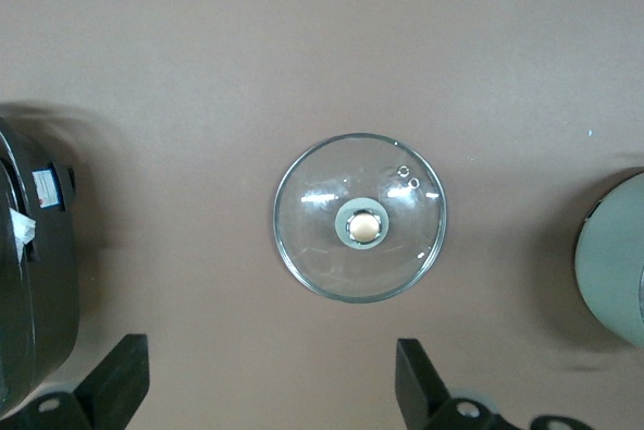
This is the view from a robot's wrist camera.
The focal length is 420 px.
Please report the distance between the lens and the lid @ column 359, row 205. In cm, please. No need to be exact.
55 cm.

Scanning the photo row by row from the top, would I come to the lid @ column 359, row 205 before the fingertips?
Yes.

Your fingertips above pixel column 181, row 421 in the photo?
Yes.

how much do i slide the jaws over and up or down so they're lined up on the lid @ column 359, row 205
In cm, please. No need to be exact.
9 cm to the right, 2 cm up.

